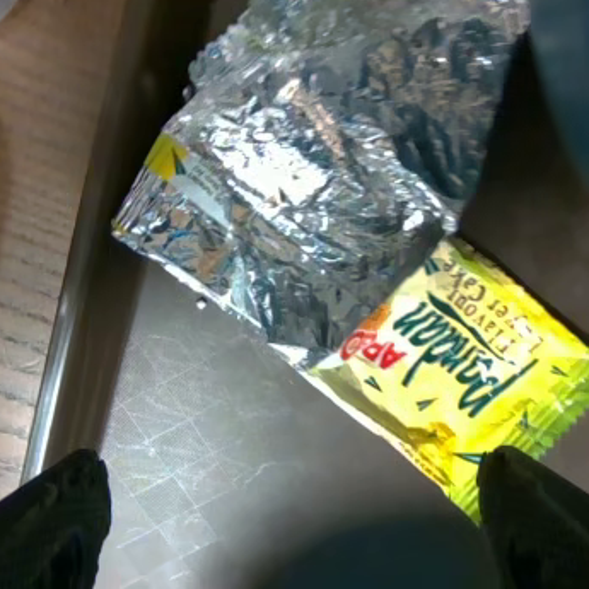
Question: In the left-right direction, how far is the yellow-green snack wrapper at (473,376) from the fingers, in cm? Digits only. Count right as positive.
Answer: 5.1

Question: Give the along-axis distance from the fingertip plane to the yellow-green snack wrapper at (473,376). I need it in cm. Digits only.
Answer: 5.5

